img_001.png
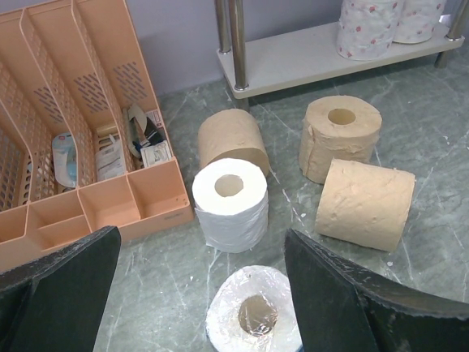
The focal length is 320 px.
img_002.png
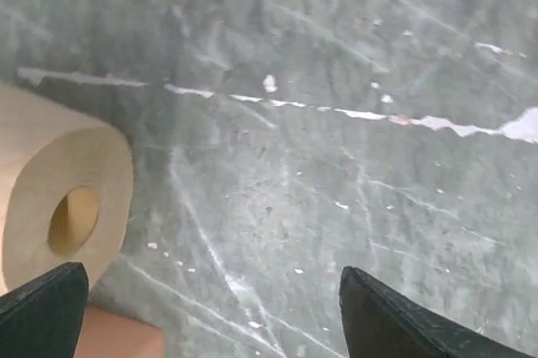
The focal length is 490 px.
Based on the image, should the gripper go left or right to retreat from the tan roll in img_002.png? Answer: Right
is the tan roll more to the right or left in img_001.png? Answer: Right
